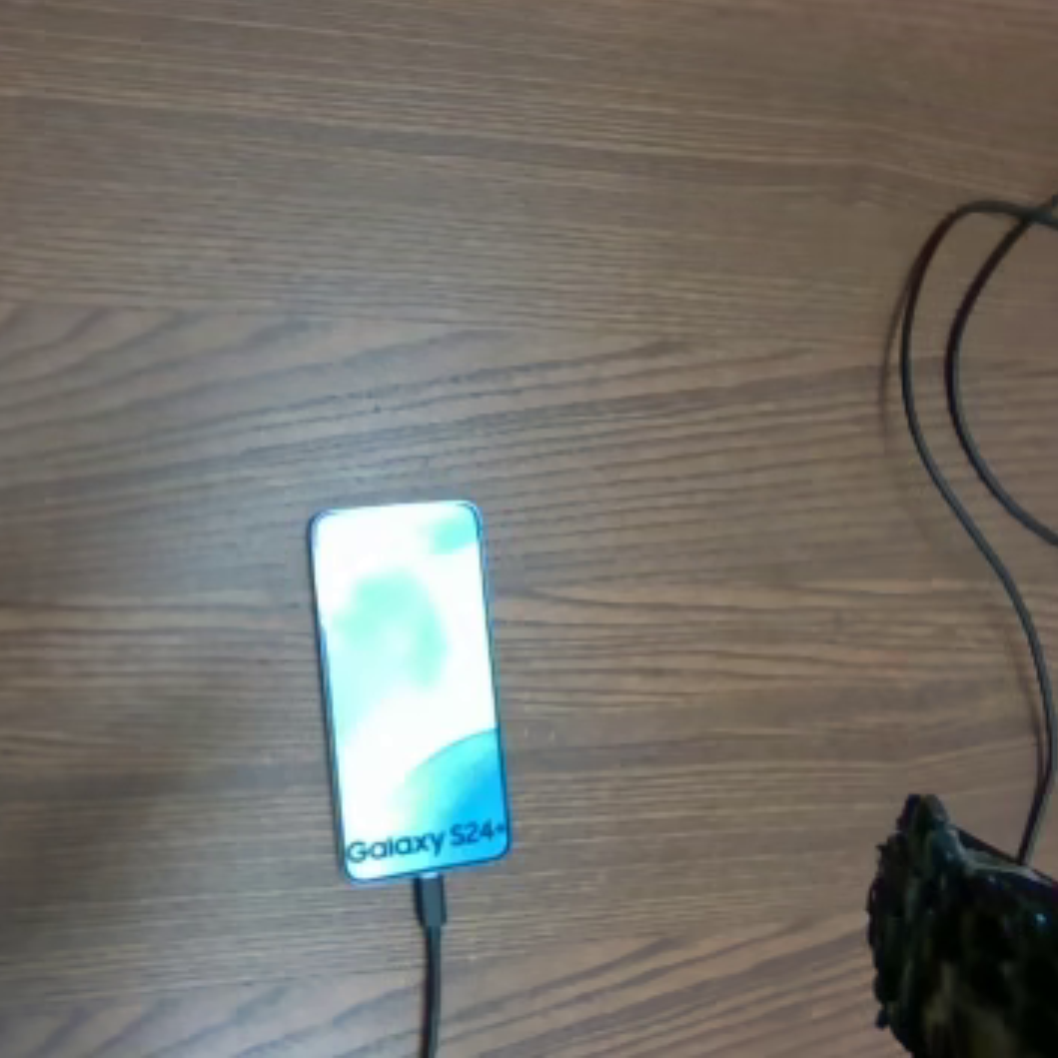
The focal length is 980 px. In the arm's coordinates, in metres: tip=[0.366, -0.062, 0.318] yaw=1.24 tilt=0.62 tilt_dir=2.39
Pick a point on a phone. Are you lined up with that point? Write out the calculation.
Phone: at (400, 561)
Spot straight below the gripper: (208, 680)
Offset right in the image ≈ 0.079 m
Offset up in the image ≈ 0.051 m
Image right, in the arm's axes = (cos(yaw), sin(yaw)) = (cos(1.24), sin(1.24)) = (0.325, 0.946)
Image up, in the arm's axes = (-sin(yaw), cos(yaw)) = (-0.946, 0.325)
Move = offset right · image right + offset up · image up = 0.079 · (0.325, 0.946) + 0.051 · (-0.946, 0.325) = (-0.023, 0.091) m
Goal = tip + move = (0.366, -0.062) + (-0.023, 0.091) = (0.343, 0.029) m
Distance to move = √((-0.023)² + 0.091²) = 0.094 m
Lined up (within 0.02 m)? 0.094 ≥ 0.02, so no
